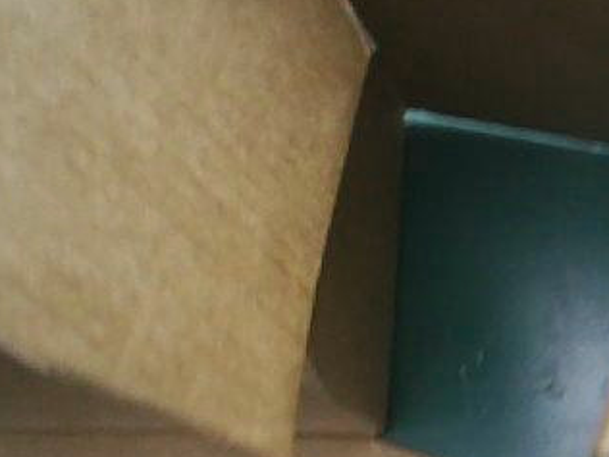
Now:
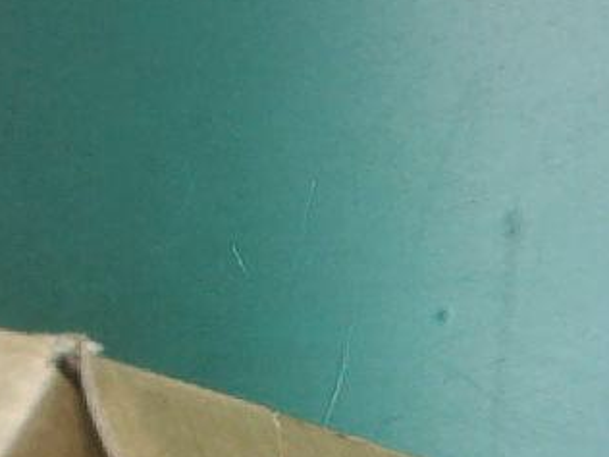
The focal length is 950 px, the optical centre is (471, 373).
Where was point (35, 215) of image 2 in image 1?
out of view
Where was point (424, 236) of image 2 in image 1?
out of view
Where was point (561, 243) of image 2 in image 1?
out of view
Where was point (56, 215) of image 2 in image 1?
out of view
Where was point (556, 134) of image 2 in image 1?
out of view
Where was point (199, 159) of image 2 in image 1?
out of view
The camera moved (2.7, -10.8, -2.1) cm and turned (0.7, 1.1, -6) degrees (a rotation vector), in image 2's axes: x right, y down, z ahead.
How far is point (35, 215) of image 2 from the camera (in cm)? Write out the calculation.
In image 1: out of view, so can't triangulate
Estimated depth ≈ 34.1 cm
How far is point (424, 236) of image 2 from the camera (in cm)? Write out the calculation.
In image 1: out of view, so can't triangulate
Estimated depth ≈ 31.3 cm
